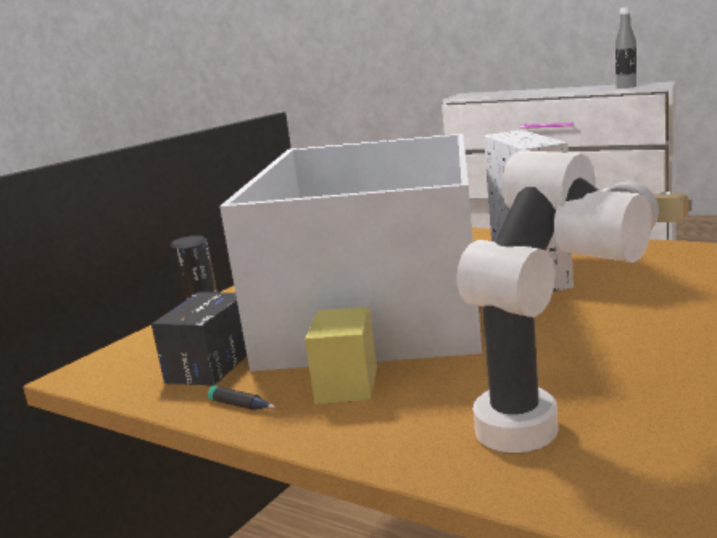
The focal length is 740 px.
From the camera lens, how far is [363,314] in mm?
889

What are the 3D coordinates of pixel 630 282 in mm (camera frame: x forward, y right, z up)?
(1094, 415, -21)

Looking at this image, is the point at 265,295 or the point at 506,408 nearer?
the point at 506,408

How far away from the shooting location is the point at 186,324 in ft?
3.074

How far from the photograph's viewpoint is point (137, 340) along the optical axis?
1135mm

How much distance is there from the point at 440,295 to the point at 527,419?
246mm

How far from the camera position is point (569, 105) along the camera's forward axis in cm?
212.9

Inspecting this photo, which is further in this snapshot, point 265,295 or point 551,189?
point 265,295

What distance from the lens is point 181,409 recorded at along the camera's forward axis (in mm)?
905

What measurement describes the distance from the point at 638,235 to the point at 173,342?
0.578 metres

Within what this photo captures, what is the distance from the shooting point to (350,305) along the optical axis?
0.935 metres

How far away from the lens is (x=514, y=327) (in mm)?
689

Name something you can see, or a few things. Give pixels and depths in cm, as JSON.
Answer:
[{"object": "marker", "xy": [237, 398], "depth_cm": 88.2}, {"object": "box", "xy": [200, 339], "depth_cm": 93.6}]

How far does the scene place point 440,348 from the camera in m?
0.940

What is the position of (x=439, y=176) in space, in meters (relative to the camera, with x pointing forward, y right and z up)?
(1.263, 0.139, 0.159)

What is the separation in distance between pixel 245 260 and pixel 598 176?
150.3 centimetres

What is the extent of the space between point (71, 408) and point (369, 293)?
0.403 m
